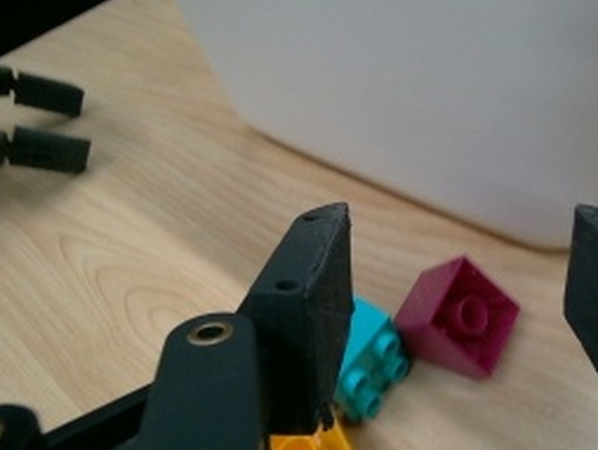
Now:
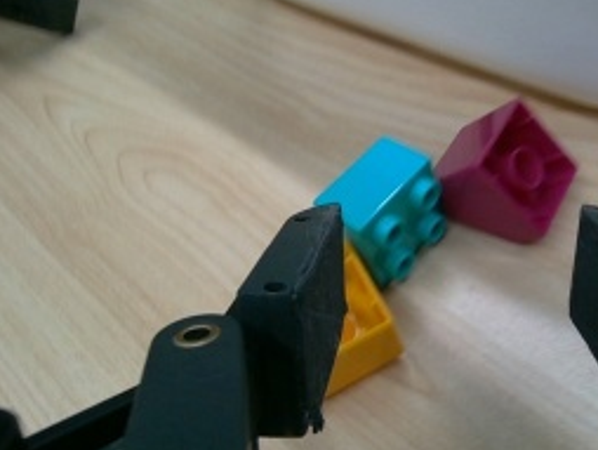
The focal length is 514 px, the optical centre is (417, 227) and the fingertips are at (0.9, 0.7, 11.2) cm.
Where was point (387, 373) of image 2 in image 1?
out of view
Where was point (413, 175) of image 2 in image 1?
[375, 331]
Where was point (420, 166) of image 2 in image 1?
[381, 322]
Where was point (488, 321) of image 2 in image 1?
out of view
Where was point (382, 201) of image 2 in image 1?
[351, 354]
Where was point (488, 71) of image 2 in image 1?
[444, 210]
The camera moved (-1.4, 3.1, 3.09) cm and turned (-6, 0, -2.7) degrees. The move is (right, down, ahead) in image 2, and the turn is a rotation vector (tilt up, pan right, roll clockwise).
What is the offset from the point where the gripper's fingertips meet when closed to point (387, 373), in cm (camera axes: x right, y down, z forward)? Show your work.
Match in image 1: out of view, so can't triangulate
Depth by eye ≈ 14.3 cm
Right of the camera = (x - centre x) × depth / focal length = (387 - 417) × 14.3 / 514 = -0.8 cm
Down from the camera = (y - centre y) × depth / focal length = (373 - 227) × 14.3 / 514 = 4.1 cm
From the fingertips = (right, down, depth) - fingertips = (-0.8, 4.1, 14.3) - (0.9, 0.7, 11.2) = (-1.7, 3.4, 3.1) cm
Is that point where the fingertips would close? no
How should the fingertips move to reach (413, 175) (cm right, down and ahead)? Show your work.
Match in image 1: (375, 331)
Lens distortion: small
Corrected for the turn = (375, 331) rotated by (6, 0, 2.7) degrees = (372, 274)
Disparity in y = 274 - 175 = 99 px
Pixels from centre = 274 - 227 = 47 px
Depth = (focal length × move down - pixels from centre × move ahead) / disparity = (514 × 3.1 - 47 × 3.09) / 99 = (1593.4 - 145.23) / 99 = 1448.17 / 99 = 14.6 cm
Right of the camera = (x - centre x) × depth / focal length = (413 - 417) × 14.6 / 514 = -0.1 cm
Down from the camera = (y - centre y) × depth / focal length = (175 - 227) × 14.6 / 514 = -1.5 cm
From the fingertips = (right, down, depth) - fingertips = (-0.1, -1.5, 14.6) - (0.9, 0.7, 11.2) = (-1.0, -2.2, 3.4) cm
Is that point where the fingertips would close? no
